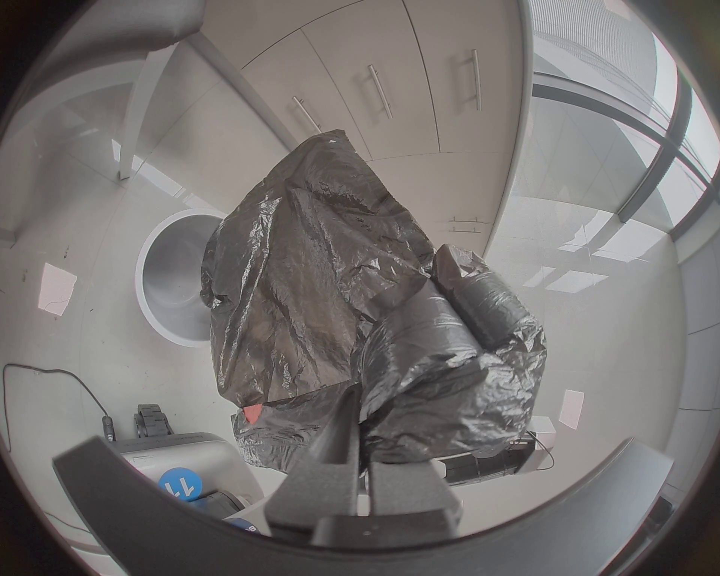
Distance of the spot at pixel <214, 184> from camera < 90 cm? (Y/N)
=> Y
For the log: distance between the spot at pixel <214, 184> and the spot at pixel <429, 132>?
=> 62.6 cm
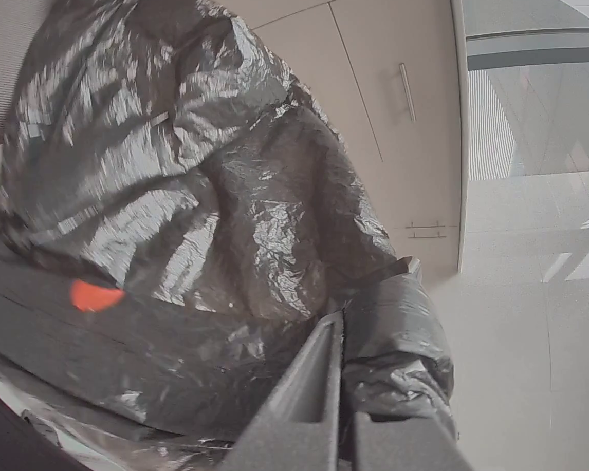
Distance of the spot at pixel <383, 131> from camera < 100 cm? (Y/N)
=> Y
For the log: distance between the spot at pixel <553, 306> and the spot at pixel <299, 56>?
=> 137.4 cm
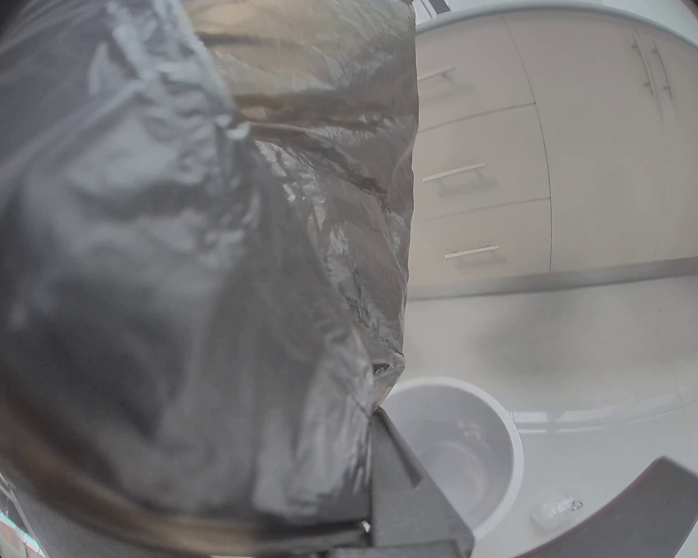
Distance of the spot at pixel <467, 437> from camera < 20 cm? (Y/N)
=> N
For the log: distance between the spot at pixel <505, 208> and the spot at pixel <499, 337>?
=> 35.3 cm
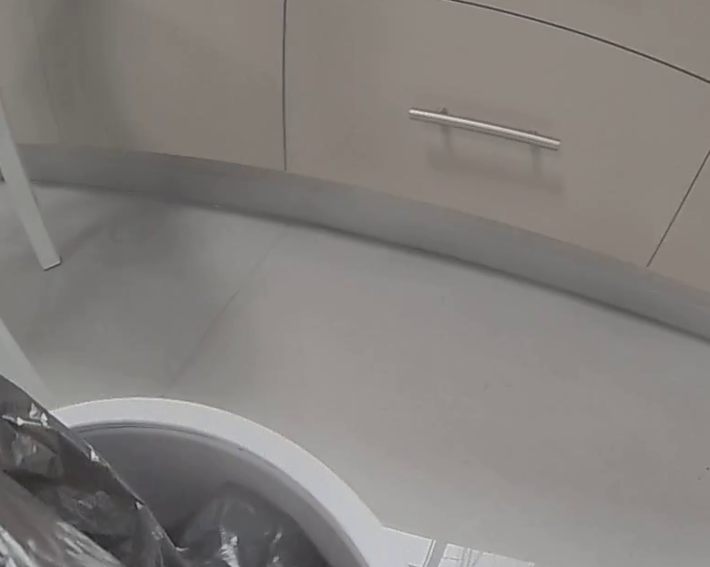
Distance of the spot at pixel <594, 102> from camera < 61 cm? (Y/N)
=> Y
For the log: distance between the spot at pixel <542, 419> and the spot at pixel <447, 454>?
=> 11.8 cm
